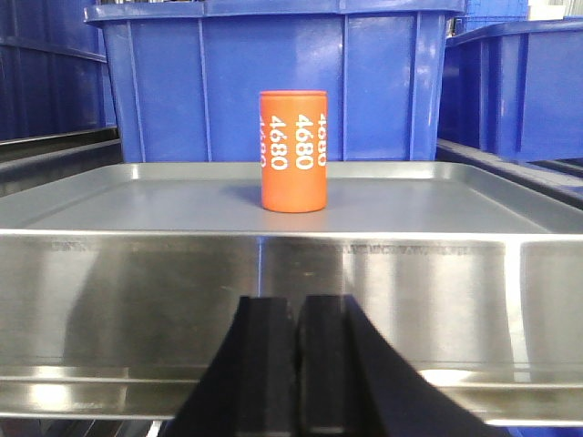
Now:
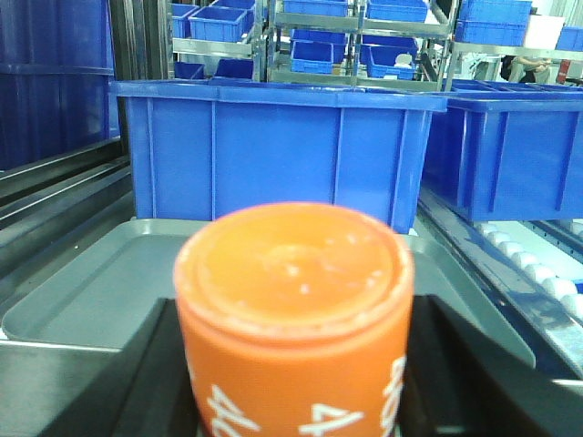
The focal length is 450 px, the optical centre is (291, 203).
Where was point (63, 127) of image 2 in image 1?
[53, 110]
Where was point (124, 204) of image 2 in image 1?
hidden
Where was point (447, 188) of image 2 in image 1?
[467, 133]
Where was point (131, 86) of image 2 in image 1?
[109, 9]
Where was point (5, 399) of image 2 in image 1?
out of view
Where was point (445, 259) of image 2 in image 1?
[477, 177]
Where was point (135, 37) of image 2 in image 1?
hidden
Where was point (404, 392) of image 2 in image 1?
on the gripper
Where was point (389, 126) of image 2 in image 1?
[400, 34]
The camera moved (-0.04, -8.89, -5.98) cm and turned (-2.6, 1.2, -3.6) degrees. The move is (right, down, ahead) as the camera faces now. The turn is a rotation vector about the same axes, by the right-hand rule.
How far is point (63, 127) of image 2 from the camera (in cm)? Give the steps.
In image 1: (53, 110)
Lens distortion: small
Corrected for the turn = (53, 110) rotated by (2.6, -1.2, 3.6) degrees = (45, 72)
Parallax in y = 72 − 127 = -55 px
Pixels from centre = 72 − 203 = -131 px
Depth = (focal length × move down − pixels from centre × move ahead) ÷ parallax = (450 × (-8.89) − (-131) × (-5.98)) ÷ (-55) = (-4000.5 − 783.38) ÷ (-55) = -4783.88 ÷ (-55) = 87.0 cm
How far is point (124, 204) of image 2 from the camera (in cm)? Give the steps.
In image 1: hidden, so can't triangulate
Depth ≈ 63.4 cm
